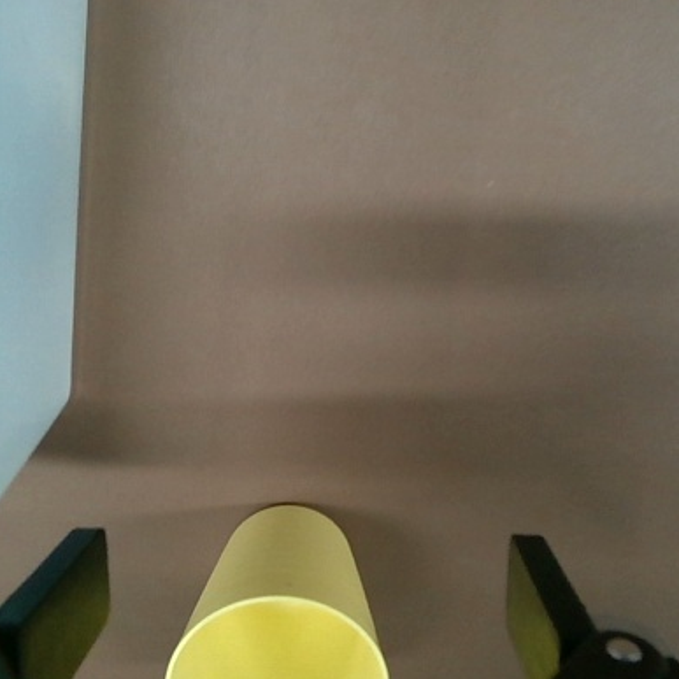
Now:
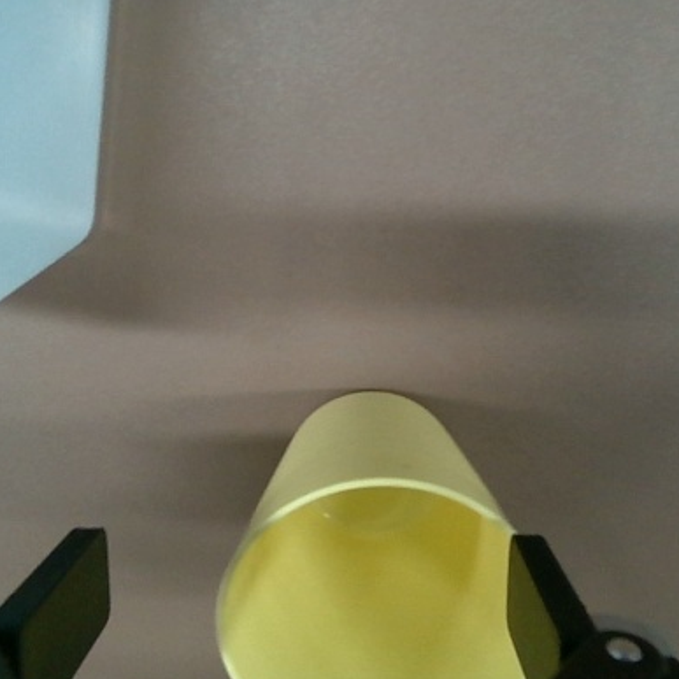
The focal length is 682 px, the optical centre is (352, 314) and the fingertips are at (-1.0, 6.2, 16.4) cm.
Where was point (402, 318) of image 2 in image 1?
[307, 449]
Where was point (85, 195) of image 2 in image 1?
[64, 375]
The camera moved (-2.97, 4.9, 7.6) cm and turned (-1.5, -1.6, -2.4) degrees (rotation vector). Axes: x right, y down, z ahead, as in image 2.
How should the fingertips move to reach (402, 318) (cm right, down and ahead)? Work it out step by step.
Same point in image 1: (307, 449)
Lens distortion: small
With the camera's turn undone = (307, 449) rotated by (1.5, 1.6, 2.4) degrees = (321, 429)
Parallax in y = 429 - 318 = 111 px
Pixels from centre = 429 - 314 = 115 px
Depth = (focal length · move down - pixels from centre · move ahead) / parallax = (682 · 4.9 - 115 · 7.6) / 111 = (3341.8 - 874) / 111 = 2467.8 / 111 = 22.2 cm
Right of the camera = (x - centre x) · depth / focal length = (402 - 352) · 22.2 / 682 = 1.6 cm
Down from the camera = (y - centre y) · depth / focal length = (318 - 314) · 22.2 / 682 = 0.1 cm
From the fingertips = (right, down, depth) - fingertips = (1.6, 0.1, 22.2) - (-1.0, 6.2, 16.4) = (2.6, -6.1, 5.8) cm
Between the fingers? no
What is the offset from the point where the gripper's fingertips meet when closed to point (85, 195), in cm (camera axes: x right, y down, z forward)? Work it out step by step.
Same point in image 1: (64, 375)
Lens distortion: small
With the camera's turn undone = (64, 375) rotated by (1.5, 1.6, 2.4) degrees = (85, 345)
Parallax in y = 345 - 195 = 150 px
Pixels from centre = 345 - 314 = 31 px
Depth = (focal length · move down - pixels from centre · move ahead) / parallax = (682 · 4.9 - 31 · 7.6) / 150 = (3341.8 - 235.6) / 150 = 3106.2 / 150 = 20.7 cm
Right of the camera = (x - centre x) · depth / focal length = (85 - 352) · 20.7 / 682 = -8.1 cm
Down from the camera = (y - centre y) · depth / focal length = (195 - 314) · 20.7 / 682 = -3.6 cm
From the fingertips = (right, down, depth) - fingertips = (-8.1, -3.6, 20.7) - (-1.0, 6.2, 16.4) = (-7.1, -9.8, 4.3) cm
Between the fingers? no
